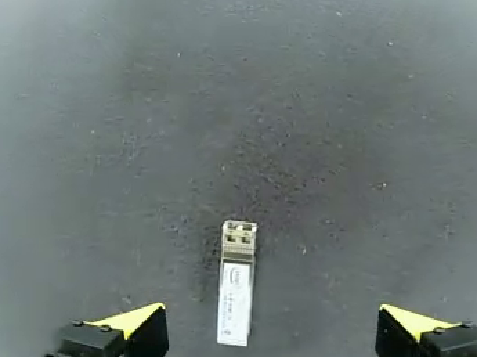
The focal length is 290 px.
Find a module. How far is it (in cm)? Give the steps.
Position in the image: (237, 299)
Endpoints: (219, 282), (254, 284)
Span in the image = √((254 − 219)² + (284 − 282)²) = 35 px
True span ≈ 1.5 cm
Depth = focal length × true span ÷ span in the image = 290 × 1.5 ÷ 35 = 12.4 cm
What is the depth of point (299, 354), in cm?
12.4
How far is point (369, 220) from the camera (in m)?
0.126
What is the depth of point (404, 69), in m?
0.128
